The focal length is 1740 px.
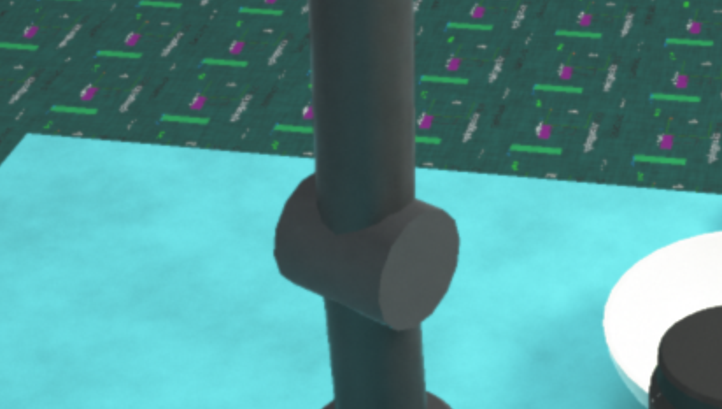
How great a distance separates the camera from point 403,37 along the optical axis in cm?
70.6

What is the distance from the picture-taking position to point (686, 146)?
257.2 centimetres

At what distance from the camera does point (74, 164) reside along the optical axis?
111.5 cm

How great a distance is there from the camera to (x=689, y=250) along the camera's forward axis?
91.8 centimetres

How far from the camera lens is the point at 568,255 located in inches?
39.05

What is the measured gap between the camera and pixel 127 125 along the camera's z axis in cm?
274.1

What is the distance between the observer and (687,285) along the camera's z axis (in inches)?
36.20

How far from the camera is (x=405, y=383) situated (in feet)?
2.590
